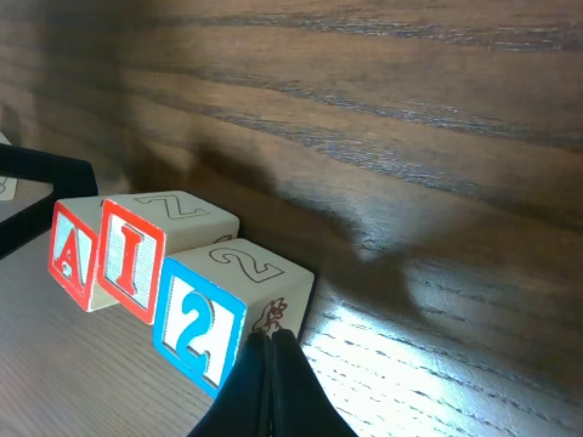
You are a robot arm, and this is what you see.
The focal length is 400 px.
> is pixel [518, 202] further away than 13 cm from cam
No
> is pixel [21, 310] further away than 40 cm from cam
No
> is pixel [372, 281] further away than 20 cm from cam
No
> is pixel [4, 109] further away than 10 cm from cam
Yes
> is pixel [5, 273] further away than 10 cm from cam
Yes
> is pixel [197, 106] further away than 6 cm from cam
Yes
